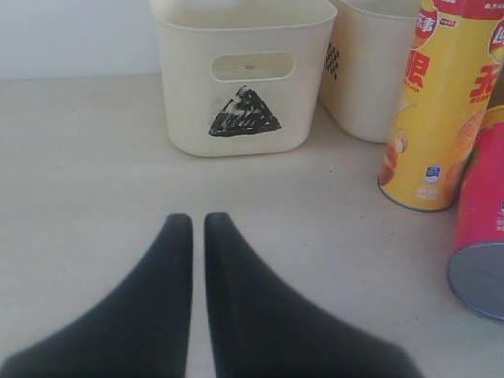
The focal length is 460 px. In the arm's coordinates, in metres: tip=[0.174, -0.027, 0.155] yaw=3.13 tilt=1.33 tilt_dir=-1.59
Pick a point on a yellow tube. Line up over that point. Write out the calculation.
Yellow tube: at (442, 83)
Going straight down, the gripper lands: below the picture
Offset right in the picture: about 0.181 m
Offset up in the picture: about 0.231 m
Picture right, in the arm's axes = (cos(yaw), sin(yaw)) = (cos(3.13), sin(3.13)) = (-1.000, 0.012)
Picture up, in the arm's axes = (-sin(yaw), cos(yaw)) = (-0.012, -1.000)
Move = offset right * picture right + offset up * picture up = 0.181 * (-1.000, 0.012) + 0.231 * (-0.012, -1.000) = (-0.184, -0.229) m
New position = tip + move = (0.174, -0.027) + (-0.184, -0.229) = (-0.010, -0.256) m
Distance to move = sqrt((-0.184)^2 + (-0.229)^2) = 0.294 m
Lined up before moving (within 0.02 m)? 0.294 >= 0.02, so no
